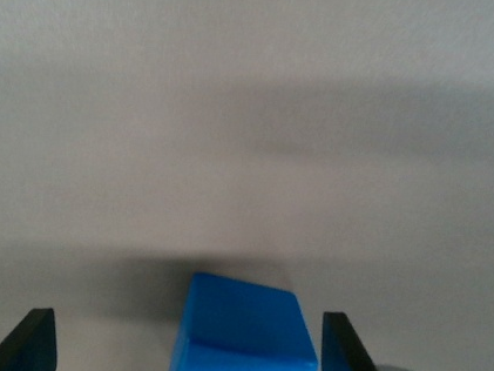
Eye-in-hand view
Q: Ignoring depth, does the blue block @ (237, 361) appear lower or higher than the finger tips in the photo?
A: In the photo, the blue block @ (237, 361) appears lower than the finger tips.
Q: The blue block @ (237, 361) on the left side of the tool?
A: no
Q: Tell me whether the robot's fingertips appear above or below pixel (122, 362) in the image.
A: In the image, the robot's fingertips are above pixel (122, 362).
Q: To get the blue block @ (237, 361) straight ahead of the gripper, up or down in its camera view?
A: That's a move down.
